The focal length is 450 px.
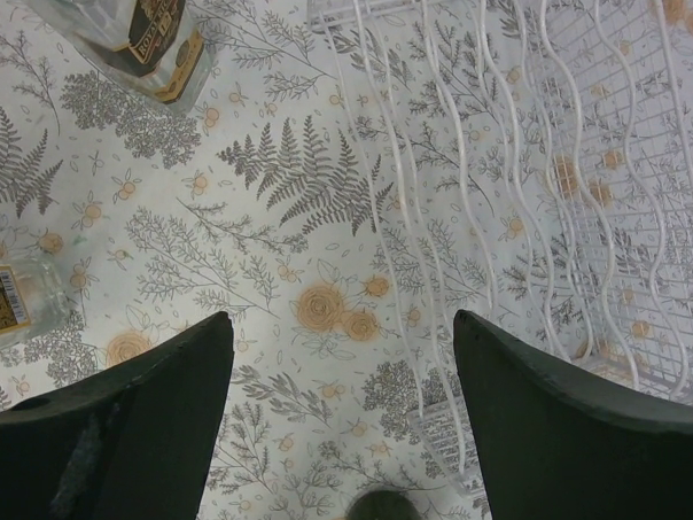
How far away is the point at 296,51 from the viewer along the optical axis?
15.76 inches

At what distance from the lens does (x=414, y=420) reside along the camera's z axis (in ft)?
1.395

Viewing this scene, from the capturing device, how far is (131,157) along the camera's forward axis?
387 millimetres

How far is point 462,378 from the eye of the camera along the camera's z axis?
0.460 ft

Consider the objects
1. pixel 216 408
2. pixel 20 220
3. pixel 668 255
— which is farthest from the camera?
pixel 668 255

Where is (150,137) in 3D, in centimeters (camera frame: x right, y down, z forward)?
(-16.9, -10.6, 38.8)

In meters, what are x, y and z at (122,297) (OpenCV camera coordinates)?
(-0.196, 0.033, 0.390)

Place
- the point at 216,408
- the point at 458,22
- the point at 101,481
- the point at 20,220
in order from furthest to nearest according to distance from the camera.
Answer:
1. the point at 458,22
2. the point at 20,220
3. the point at 216,408
4. the point at 101,481

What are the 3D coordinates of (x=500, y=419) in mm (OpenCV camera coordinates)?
(36, 38, 105)

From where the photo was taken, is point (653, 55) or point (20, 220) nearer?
point (20, 220)

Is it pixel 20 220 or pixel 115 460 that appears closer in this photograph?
pixel 115 460

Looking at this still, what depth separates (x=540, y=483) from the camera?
0.273 ft

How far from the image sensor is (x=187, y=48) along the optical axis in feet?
1.053

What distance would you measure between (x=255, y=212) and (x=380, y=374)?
18.8 centimetres

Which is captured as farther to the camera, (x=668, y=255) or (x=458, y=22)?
(x=668, y=255)

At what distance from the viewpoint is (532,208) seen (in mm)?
433

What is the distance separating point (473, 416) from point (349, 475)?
335 mm

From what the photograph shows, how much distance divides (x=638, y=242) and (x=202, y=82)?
0.443 metres

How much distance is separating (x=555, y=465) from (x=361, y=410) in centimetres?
35.9

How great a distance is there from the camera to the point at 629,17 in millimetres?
437

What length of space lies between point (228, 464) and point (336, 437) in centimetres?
10.1

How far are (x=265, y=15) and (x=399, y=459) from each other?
1.397 ft

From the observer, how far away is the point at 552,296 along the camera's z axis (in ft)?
1.441
